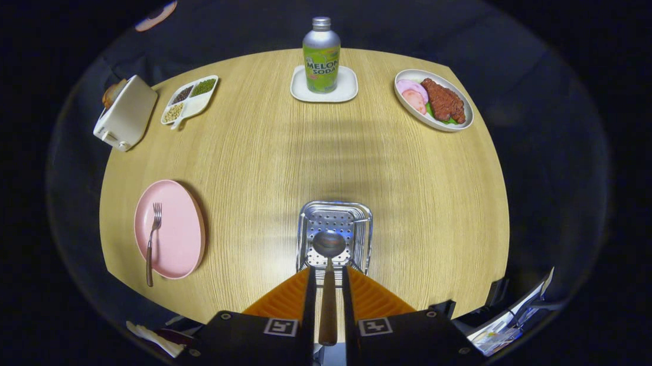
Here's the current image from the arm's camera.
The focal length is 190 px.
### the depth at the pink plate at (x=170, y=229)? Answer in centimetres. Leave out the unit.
26.6

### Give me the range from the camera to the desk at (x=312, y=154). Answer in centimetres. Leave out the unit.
31.3

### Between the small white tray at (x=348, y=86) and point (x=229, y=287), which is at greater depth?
small white tray at (x=348, y=86)

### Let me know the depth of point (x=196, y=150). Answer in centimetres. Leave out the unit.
32.0

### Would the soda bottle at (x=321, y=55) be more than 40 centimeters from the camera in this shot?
no

